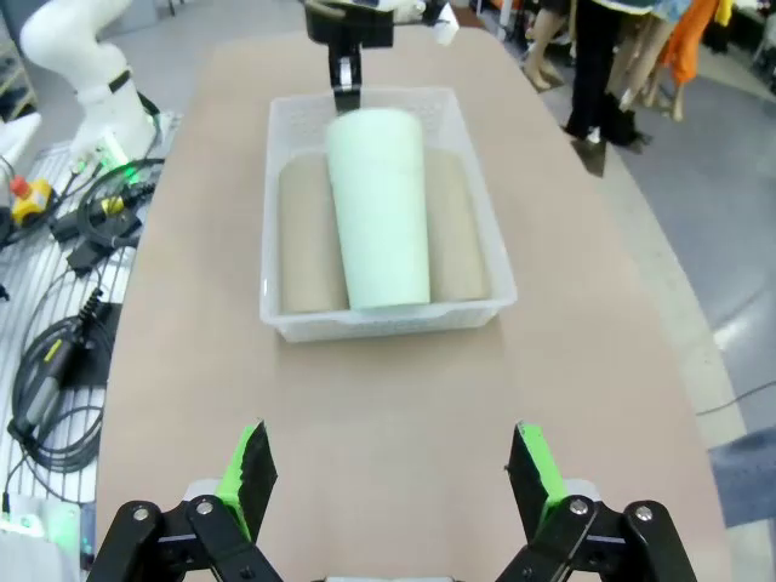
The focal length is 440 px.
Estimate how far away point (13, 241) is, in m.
0.61
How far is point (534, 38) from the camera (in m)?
1.99
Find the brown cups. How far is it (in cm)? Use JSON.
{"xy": [308, 237], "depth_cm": 37.0}
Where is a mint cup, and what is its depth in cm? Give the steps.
Location: (382, 206)
Opposite edges: (335, 210), (426, 205)
Size in the image = √((426 − 335)² + (210 − 205)²) = 91 px
Real size ≈ 7.2 cm
Distance from the camera = focal length × real size ÷ size in the image = 440 × 7.2 ÷ 91 = 34.8 cm
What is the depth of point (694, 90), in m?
2.46
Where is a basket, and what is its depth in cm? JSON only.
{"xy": [388, 319], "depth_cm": 34.8}
